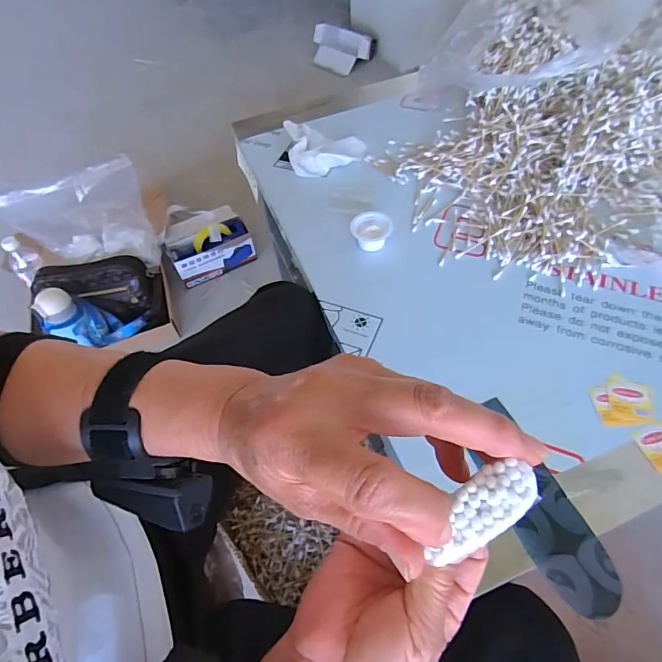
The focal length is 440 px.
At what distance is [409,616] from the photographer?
0.214 m

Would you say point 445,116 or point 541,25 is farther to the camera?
point 445,116

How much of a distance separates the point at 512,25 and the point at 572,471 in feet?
2.090

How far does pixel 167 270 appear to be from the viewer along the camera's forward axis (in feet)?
3.681

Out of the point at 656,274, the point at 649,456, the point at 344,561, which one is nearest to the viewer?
the point at 344,561

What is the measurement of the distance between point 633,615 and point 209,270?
3.667 ft

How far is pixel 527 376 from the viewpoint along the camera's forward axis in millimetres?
475

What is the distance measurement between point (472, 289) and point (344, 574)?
0.389 meters

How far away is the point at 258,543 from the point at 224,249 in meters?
0.705

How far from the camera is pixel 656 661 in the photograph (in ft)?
2.253

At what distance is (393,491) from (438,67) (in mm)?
711

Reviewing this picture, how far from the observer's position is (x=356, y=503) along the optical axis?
0.144m

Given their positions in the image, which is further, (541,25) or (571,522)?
(541,25)

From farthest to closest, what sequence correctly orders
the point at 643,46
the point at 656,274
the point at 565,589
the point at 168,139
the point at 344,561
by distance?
the point at 168,139 → the point at 643,46 → the point at 656,274 → the point at 565,589 → the point at 344,561

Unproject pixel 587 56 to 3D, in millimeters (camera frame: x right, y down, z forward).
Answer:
(312, -335, 536)

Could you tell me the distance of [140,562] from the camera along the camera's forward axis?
0.281m

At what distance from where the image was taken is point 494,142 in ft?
2.120

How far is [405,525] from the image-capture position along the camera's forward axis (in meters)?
0.148

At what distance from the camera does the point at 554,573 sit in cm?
37.1

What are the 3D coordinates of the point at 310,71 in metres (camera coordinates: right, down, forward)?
(-0.086, -1.097, 1.859)

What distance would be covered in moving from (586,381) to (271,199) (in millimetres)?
502

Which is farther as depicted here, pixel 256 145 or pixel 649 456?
pixel 256 145

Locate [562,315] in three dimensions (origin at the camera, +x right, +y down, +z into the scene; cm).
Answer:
(27.1, -1.9, 51.4)
